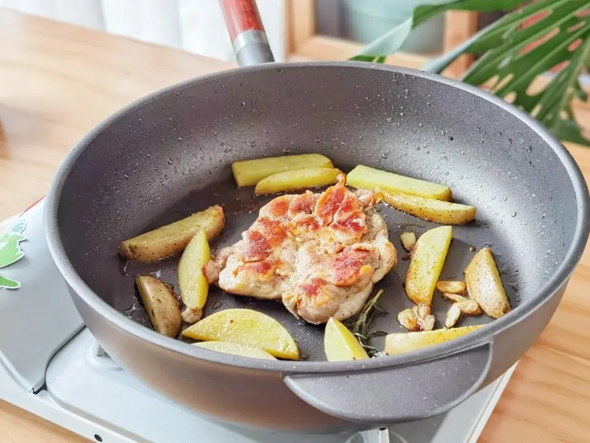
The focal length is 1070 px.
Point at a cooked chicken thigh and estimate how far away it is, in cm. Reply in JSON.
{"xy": [309, 253], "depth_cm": 66.3}
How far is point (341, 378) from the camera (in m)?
0.502
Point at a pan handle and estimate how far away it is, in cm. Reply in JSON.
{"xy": [396, 388], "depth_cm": 49.9}
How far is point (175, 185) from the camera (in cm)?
75.6
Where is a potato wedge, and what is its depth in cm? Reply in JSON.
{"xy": [245, 331], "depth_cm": 61.1}
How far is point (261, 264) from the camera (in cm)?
65.3
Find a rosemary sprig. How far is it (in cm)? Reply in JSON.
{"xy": [364, 324], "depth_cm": 63.3}
